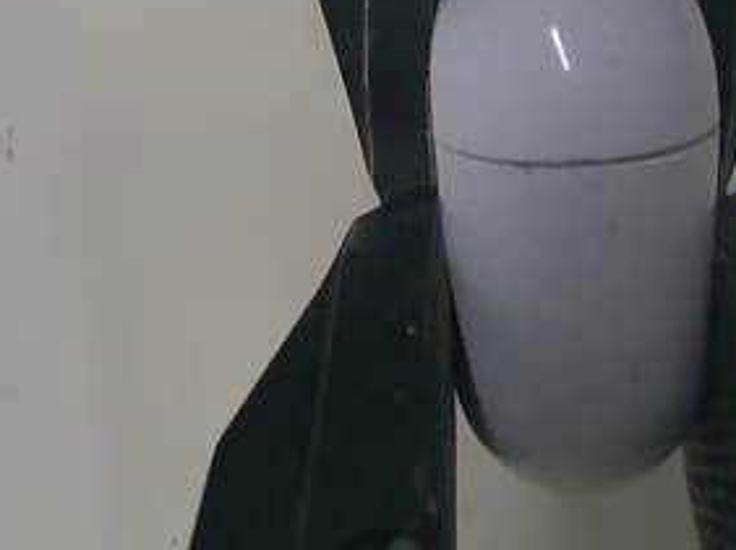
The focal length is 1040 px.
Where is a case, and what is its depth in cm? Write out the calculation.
Pixel: (575, 342)
Opposite edges: (439, 196), (719, 196)
Size in the image = 719 - 439 = 280 px
Real size: about 2.1 cm
Distance = focal length * real size / size in the image = 1040 * 2.1 / 280 = 7.8 cm
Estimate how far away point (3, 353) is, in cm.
24.2
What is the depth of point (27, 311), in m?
0.245
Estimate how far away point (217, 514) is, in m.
0.062
